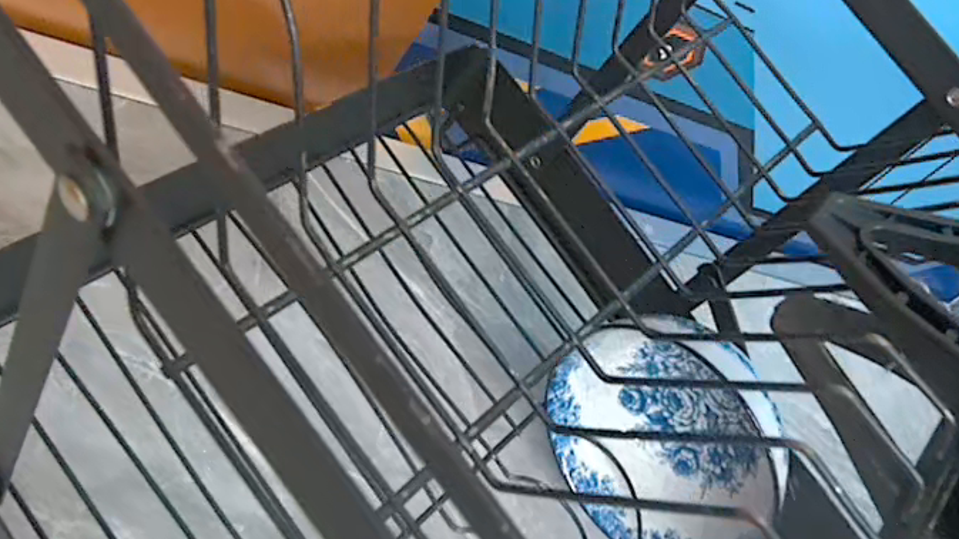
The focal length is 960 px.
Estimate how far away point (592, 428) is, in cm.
47.9
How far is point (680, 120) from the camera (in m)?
0.601
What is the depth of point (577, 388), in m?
0.487
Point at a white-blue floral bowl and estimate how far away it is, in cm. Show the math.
Pixel: (663, 382)
Edge pixels: (563, 474), (781, 430)
Size in the image = √((781 - 563)² + (474 - 430)²) = 222 px
Real size ≈ 11.0 cm
Distance from the camera = focal length · real size / size in the image = 960 · 11.0 / 222 = 47.6 cm
